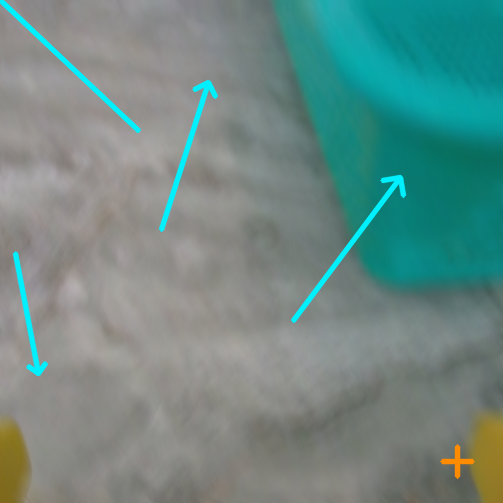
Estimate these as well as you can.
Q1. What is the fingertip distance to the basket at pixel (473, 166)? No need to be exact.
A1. approximately 9 centimetres

